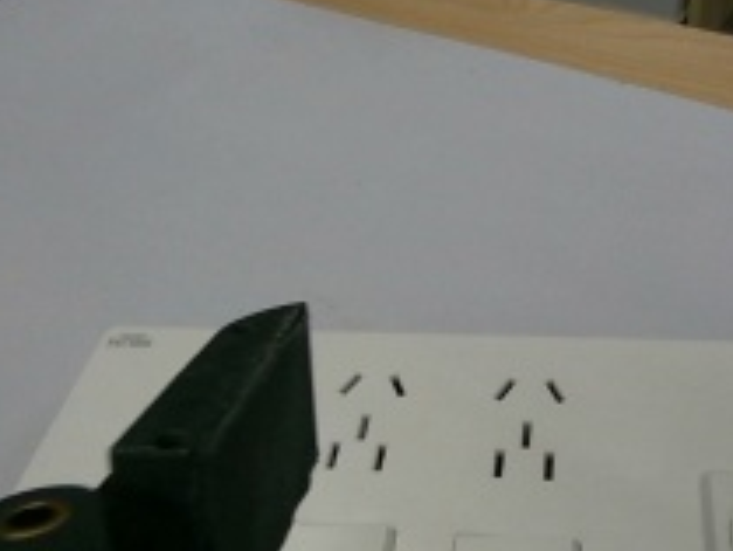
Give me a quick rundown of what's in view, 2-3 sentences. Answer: A white panel with slotted power outlets lies on a plain pale grey surface, partly cut off at the bottom of the frame. A dark gripper finger at the lower left covers part of the panel. A strip of light wood crosses the top right corner.
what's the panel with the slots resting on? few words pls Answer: A plain pale grey surface
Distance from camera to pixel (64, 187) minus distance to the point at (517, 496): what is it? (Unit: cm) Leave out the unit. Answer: 18.2
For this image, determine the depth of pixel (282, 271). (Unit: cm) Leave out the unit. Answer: 29.3
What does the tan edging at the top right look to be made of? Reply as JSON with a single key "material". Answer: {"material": "wood"}
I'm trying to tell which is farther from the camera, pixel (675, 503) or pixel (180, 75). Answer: pixel (180, 75)
